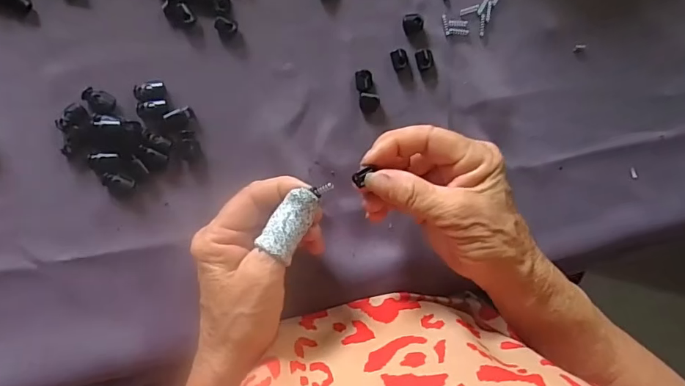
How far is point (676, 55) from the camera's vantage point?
371mm

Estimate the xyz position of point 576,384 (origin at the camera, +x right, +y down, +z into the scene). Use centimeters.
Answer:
(11.3, 9.2, 21.6)

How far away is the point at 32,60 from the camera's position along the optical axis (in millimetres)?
302

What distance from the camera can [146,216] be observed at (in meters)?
0.319

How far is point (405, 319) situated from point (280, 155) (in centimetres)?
14.7

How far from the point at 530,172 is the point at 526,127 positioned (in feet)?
0.123

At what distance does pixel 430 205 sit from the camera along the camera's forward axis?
26.4cm

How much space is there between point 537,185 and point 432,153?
14.7cm

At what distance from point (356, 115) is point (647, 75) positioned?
9.80 inches

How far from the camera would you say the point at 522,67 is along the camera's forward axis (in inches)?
13.94

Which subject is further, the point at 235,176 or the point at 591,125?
the point at 591,125

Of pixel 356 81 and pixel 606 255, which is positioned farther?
pixel 606 255

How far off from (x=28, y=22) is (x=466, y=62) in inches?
12.28

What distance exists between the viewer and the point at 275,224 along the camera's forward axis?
0.268 m

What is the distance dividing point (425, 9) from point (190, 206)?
9.06 inches

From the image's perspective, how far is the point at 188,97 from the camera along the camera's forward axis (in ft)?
1.051

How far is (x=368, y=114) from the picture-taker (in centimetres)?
33.9

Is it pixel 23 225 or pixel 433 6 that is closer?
pixel 23 225

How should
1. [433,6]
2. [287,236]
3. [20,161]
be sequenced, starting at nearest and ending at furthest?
[287,236] < [20,161] < [433,6]

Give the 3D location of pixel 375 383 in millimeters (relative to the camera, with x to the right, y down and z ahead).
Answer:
(19, 108, 256)

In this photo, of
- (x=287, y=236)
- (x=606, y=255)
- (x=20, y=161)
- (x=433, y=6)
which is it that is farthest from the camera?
(x=606, y=255)

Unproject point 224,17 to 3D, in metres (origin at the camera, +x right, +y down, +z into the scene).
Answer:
(-0.084, -0.125, 0.319)

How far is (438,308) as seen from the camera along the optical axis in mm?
321
